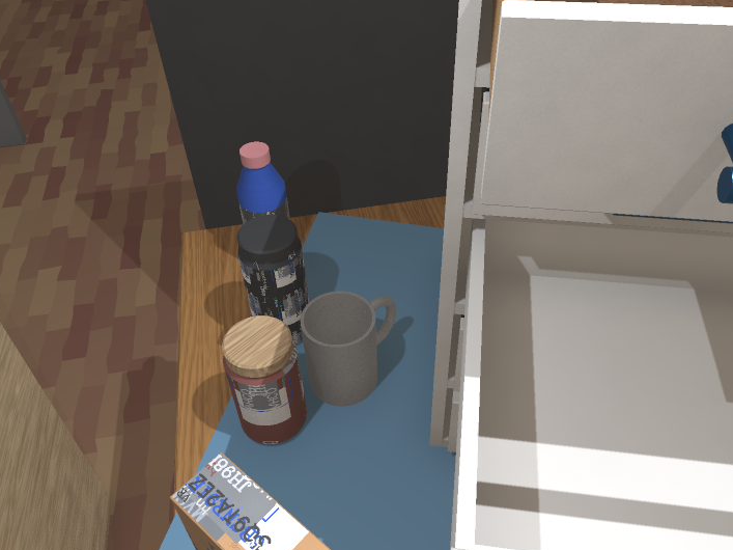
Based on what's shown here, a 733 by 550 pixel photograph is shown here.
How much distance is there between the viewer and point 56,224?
1.805m

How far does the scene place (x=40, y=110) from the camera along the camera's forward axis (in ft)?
7.409

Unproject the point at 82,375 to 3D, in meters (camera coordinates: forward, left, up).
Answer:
(1.428, 0.618, -0.218)

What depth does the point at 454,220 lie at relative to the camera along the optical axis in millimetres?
404

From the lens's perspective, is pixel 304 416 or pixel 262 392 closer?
pixel 262 392

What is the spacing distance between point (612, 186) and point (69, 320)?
60.49 inches

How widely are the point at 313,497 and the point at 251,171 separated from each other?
1.066 ft

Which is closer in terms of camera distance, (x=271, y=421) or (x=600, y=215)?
(x=600, y=215)

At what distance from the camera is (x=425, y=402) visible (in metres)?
0.621

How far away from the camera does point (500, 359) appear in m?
0.416

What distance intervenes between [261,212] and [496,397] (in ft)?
1.243

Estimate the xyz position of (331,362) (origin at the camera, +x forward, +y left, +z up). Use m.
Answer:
(0.576, 0.031, -0.077)

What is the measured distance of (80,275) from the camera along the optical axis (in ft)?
5.432

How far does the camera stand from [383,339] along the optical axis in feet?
2.136

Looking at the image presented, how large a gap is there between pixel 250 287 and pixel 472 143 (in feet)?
0.898

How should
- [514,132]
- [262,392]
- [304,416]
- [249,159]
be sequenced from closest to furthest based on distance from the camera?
[514,132]
[262,392]
[304,416]
[249,159]

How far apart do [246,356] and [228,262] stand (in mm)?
271

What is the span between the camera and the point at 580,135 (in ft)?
0.731

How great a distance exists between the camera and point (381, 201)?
3.844 ft

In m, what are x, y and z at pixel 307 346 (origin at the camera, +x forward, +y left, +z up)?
(0.581, 0.053, -0.063)

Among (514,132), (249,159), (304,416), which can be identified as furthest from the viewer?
(249,159)

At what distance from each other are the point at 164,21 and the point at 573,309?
713 millimetres
